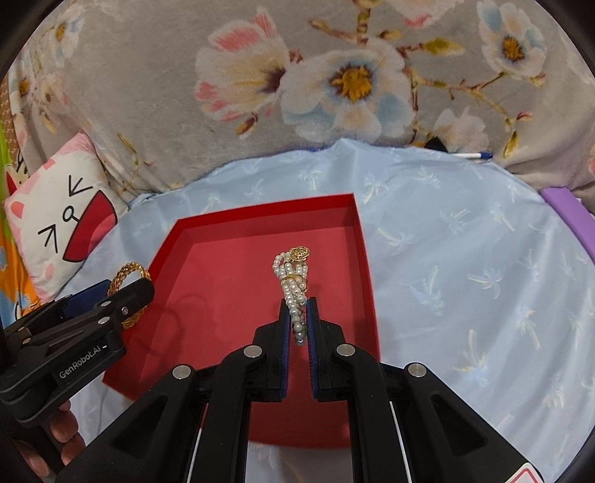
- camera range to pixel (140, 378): 18.0 centimeters
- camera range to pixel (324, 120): 34.8 centimeters
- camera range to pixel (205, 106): 32.6 centimeters
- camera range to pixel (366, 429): 4.4 centimeters
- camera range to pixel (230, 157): 42.8 centimeters
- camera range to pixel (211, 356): 19.6 centimeters
